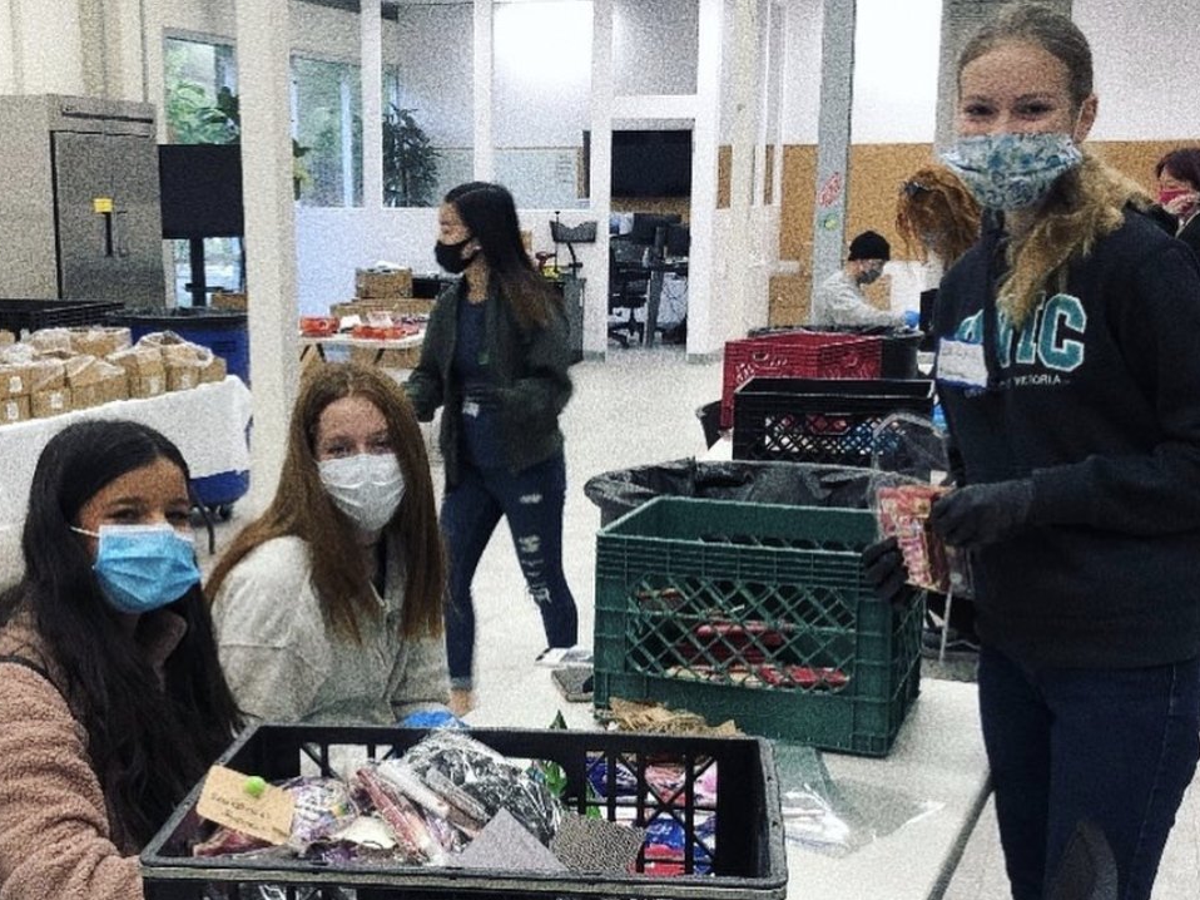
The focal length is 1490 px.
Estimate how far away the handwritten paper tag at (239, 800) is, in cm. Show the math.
Endpoints: (200, 791), (292, 821)
Physical size ≈ 7.0 cm
Apparent size = √((292 - 200)² + (821 - 791)²) = 97 px
Distance from the camera = focal length · physical size / apparent size = 1490 · 7.0 / 97 = 107.5 cm
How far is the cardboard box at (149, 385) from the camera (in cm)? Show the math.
Endpoints: (128, 385), (166, 385)
Physical size ≈ 15.0 cm
Apparent size = 166 - 128 = 38 px
Distance from the camera = focal length · physical size / apparent size = 1490 · 15.0 / 38 = 588.2 cm
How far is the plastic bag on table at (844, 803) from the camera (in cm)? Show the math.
Endpoints: (773, 745), (930, 814)
Physical size ≈ 20.6 cm
Apparent size = √((930 - 773)² + (814 - 745)²) = 171 px
Distance from the camera = focal length · physical size / apparent size = 1490 · 20.6 / 171 = 179.5 cm
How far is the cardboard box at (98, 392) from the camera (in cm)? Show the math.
Endpoints: (70, 397), (126, 382)
Physical size ≈ 21.6 cm
Apparent size = √((126 - 70)² + (397 - 382)²) = 58 px
Distance from the camera = focal length · physical size / apparent size = 1490 · 21.6 / 58 = 554.9 cm
